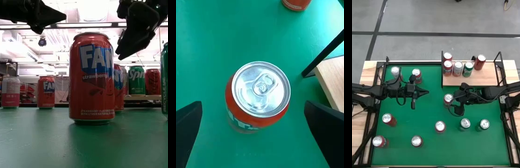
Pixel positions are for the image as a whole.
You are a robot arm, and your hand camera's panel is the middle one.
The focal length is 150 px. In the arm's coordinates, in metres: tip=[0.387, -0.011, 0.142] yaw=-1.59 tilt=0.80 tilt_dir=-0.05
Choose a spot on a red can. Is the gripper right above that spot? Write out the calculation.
Red can: pixel (256, 95)
Where the gripper would land: (254, 114)
Error right in the picture ≈ 0.003 m
Error up in the picture ≈ 0.017 m
Picture right, in the arm's axes = (cos(yaw), sin(yaw)) = (cos(-1.59), sin(-1.59)) = (-0.019, -1.000)
Picture up, in the arm's axes = (-sin(yaw), cos(yaw)) = (1.000, -0.019)
Move = error right · picture right + error up · picture up = 0.003 · (-0.019, -1.000) + 0.017 · (1.000, -0.019) = (0.017, -0.003) m
Target = tip + move = (0.387, -0.011) + (0.017, -0.003) = (0.404, -0.014) m
Distance to move = √(0.017² + (-0.003)²) = 0.017 m
Lined up (within 0.02 m)? 0.017 < 0.02, so yes
